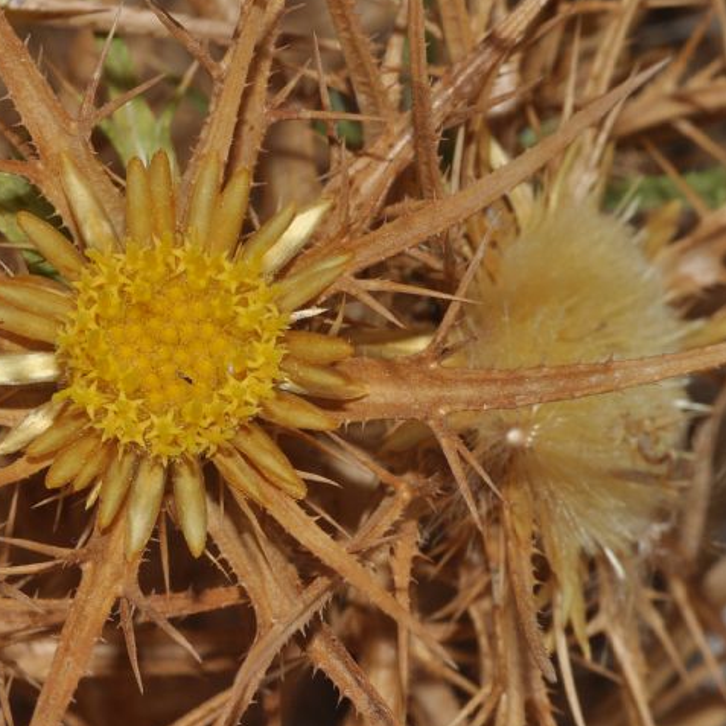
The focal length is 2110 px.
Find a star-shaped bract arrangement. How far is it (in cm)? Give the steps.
Pixel: (165, 349)
Edges: (99, 525), (241, 171)
Size in pixels = √((241 - 99)² + (525 - 171)²) = 381 px
Physical size ≈ 2.1 cm
Distance from the camera = focal length × physical size / size in pixels = 2110 × 2.1 / 381 = 11.6 cm
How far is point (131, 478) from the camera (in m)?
0.119
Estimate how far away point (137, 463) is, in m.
0.119
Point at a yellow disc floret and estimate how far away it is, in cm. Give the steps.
Pixel: (169, 347)
Edges: (57, 341), (282, 352)
Size in pixels = √((282 - 57)² + (352 - 341)²) = 225 px
Physical size ≈ 1.2 cm
Distance from the camera = focal length × physical size / size in pixels = 2110 × 1.2 / 225 = 11.3 cm
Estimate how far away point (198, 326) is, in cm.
11.6
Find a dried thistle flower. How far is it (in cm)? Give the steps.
Pixel: (579, 439)
Edges: (556, 198), (585, 632)
Size in pixels = √((585 - 556)² + (632 - 198)²) = 435 px
Physical size ≈ 2.7 cm
Distance from the camera = focal length × physical size / size in pixels = 2110 × 2.7 / 435 = 13.1 cm
